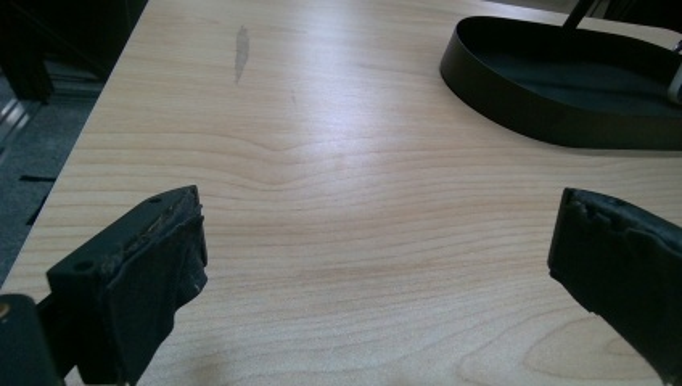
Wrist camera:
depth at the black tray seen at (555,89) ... 31.1cm
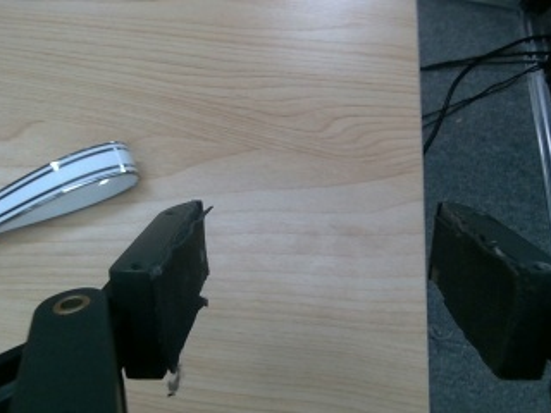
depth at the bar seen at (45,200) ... 15.7cm
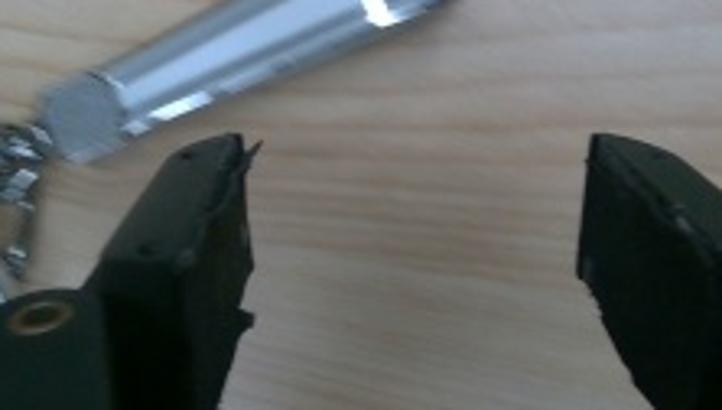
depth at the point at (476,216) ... 15.5cm
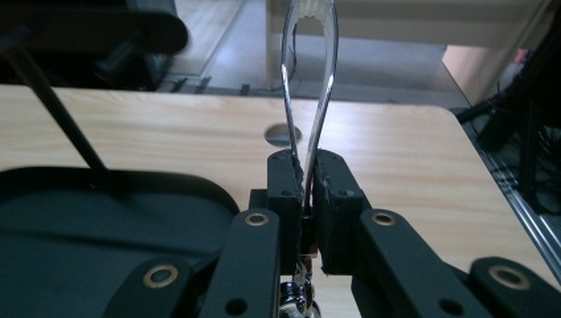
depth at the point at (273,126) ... 39.5cm
